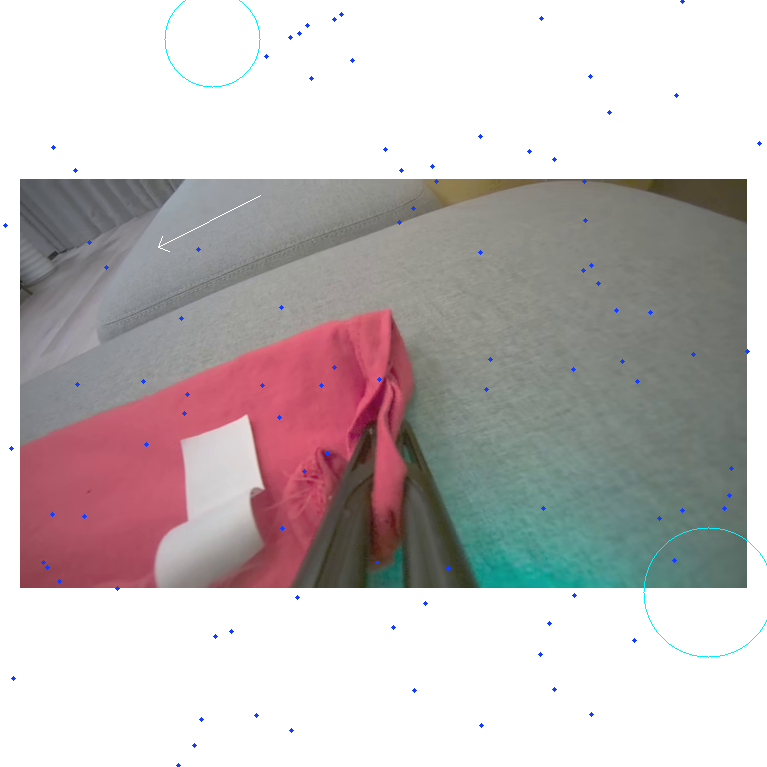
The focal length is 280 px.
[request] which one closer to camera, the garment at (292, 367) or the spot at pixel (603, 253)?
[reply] the garment at (292, 367)
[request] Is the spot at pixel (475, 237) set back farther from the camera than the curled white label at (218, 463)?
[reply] yes
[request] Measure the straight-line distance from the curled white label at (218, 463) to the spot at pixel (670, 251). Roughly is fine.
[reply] 25 centimeters
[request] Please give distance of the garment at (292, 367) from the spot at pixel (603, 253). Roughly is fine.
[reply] 18 centimeters
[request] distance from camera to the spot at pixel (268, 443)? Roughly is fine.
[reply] 10 centimeters
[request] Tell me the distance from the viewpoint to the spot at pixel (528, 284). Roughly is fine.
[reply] 15 centimeters
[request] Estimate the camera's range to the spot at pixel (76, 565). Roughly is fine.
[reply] 9 centimeters
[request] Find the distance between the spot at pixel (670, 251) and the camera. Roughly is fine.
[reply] 15 centimeters
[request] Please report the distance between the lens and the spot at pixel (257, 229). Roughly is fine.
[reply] 38 centimeters
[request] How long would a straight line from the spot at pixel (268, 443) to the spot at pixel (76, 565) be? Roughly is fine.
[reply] 8 centimeters
